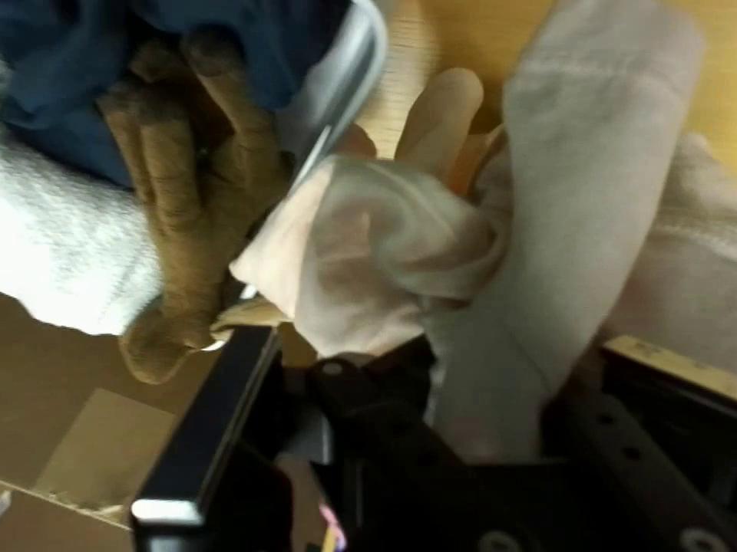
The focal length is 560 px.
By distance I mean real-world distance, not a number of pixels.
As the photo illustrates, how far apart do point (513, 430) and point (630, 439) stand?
0.79 inches

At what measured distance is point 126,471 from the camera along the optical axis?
42.5cm

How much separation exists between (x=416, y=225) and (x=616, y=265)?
0.053 m

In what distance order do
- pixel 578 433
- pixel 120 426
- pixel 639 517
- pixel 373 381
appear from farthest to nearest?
pixel 120 426 → pixel 373 381 → pixel 578 433 → pixel 639 517

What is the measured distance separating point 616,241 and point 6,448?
1.498 feet

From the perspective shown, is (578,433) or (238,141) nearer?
(578,433)

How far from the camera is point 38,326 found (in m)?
0.474

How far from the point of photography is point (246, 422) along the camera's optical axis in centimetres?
9.8

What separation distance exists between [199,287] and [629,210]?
0.304 metres

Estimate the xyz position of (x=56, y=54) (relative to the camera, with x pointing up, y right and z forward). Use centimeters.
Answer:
(11.1, -15.5, 28.0)

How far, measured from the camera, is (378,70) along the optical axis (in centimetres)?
23.7

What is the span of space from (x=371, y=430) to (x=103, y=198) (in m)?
0.314

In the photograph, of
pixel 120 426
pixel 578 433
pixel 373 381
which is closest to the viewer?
pixel 578 433

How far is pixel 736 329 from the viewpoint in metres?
0.140

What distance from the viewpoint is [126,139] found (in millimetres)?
331

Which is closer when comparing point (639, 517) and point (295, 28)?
point (639, 517)

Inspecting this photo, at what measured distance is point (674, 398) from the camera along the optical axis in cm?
11.1

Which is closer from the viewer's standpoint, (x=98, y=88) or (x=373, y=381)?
(x=373, y=381)

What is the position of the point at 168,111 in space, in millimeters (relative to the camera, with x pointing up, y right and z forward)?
(94, -115, 323)

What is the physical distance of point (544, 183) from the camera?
0.128 metres

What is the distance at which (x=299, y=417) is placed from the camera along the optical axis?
10.6cm

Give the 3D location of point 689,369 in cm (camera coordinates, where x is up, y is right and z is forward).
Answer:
(-1.9, 6.6, 11.6)

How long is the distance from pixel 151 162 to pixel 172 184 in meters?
0.016
